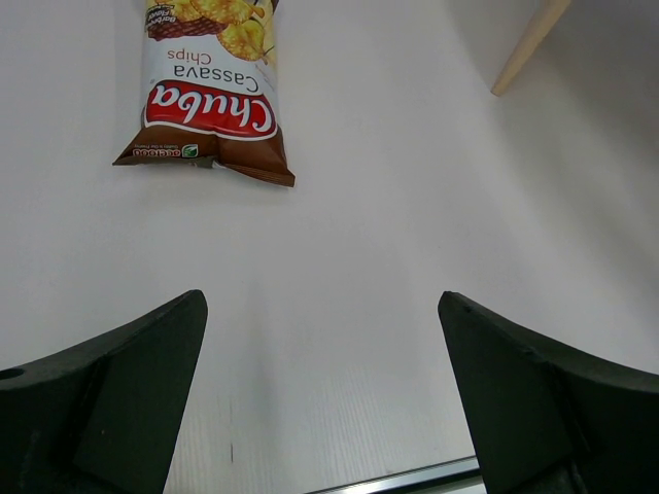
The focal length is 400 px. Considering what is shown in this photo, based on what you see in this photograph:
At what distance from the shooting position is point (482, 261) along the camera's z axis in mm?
458

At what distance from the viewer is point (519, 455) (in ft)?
0.300

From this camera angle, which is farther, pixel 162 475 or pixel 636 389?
pixel 162 475

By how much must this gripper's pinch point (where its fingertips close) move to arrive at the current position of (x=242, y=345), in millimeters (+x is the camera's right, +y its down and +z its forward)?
(-82, 70, 231)

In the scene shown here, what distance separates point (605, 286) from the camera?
47.3 centimetres

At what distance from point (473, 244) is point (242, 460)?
0.329 m

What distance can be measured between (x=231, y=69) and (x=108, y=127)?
0.158m

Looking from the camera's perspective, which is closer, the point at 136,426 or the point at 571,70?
the point at 136,426

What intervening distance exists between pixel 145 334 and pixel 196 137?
33.1 cm

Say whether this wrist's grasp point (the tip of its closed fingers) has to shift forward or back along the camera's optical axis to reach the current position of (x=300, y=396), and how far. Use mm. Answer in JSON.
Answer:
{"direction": "forward", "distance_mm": 222}

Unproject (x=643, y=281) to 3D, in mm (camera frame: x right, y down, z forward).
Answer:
(382, 38, 485)

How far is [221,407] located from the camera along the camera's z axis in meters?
0.357

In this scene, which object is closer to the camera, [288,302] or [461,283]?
[288,302]

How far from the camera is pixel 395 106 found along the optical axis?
1.727 feet

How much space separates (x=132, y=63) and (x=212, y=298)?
1.041 feet

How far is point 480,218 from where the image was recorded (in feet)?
1.575

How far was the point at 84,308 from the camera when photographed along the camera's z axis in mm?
370

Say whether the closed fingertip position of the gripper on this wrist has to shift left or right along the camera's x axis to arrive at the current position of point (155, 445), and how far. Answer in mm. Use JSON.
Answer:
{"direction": "left", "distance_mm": 45}

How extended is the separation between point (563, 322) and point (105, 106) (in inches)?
22.63

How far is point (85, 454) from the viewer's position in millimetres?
76

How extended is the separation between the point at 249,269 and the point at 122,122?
8.99 inches

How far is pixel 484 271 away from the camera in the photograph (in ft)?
1.488

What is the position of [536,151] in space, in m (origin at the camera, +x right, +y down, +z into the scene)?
(0.278, -0.134, 0.537)

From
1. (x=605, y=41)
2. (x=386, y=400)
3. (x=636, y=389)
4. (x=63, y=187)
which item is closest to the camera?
(x=636, y=389)

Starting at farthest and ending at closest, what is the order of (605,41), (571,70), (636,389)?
(605,41) > (571,70) > (636,389)

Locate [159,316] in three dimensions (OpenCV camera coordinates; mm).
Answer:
(-49, 19, 115)

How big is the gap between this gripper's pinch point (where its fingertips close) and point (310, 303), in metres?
0.260
